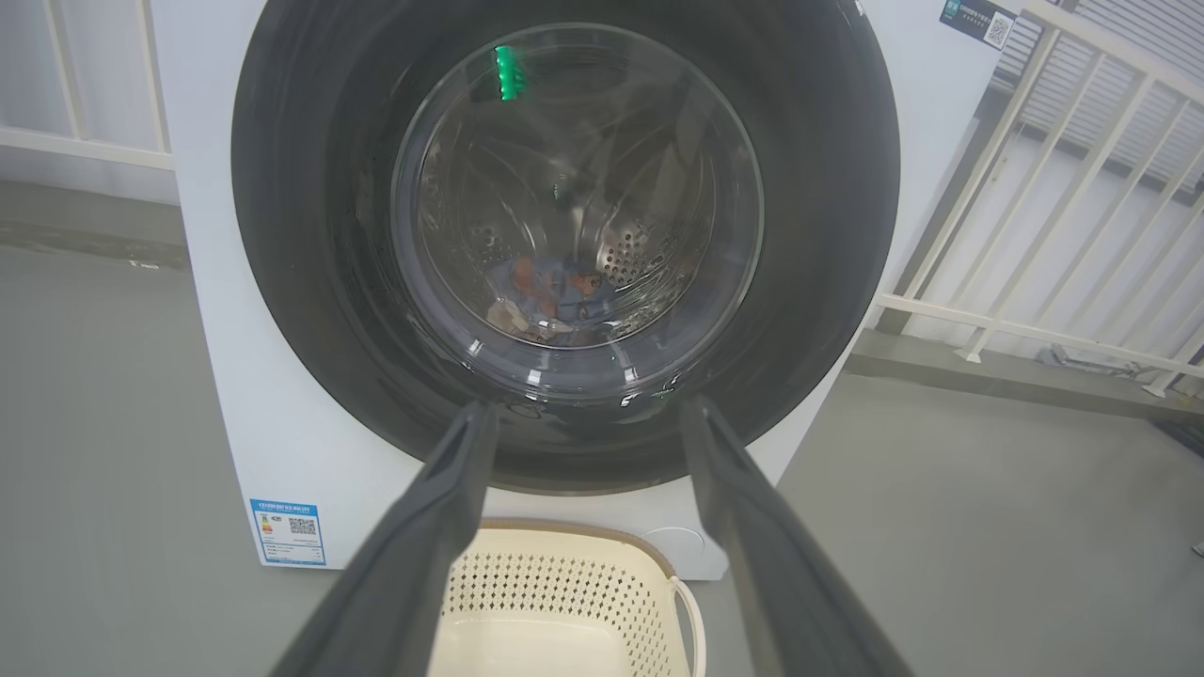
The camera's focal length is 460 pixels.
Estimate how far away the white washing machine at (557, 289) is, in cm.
35.1
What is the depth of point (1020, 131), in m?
1.092
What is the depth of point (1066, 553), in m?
0.807
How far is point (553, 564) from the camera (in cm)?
50.8
